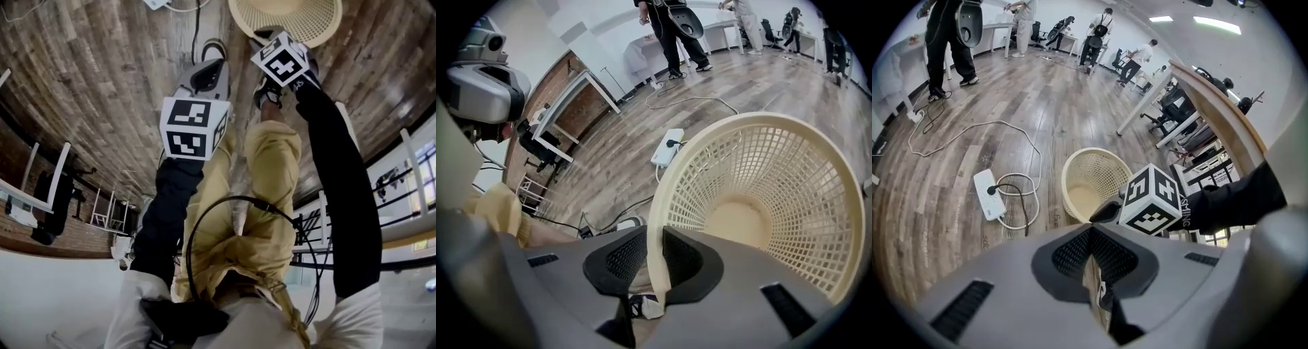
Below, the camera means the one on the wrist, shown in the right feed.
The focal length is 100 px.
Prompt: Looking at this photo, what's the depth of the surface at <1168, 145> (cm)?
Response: About 159.1 cm.

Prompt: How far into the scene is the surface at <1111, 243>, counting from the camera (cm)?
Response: About 7.7 cm.

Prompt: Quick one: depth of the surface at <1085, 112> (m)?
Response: About 0.925 m.

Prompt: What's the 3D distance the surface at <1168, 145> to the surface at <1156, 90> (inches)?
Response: About 55.3 in.

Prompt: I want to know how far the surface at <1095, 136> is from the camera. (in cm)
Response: About 81.1 cm.

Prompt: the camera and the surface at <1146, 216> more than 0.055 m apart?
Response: Yes.

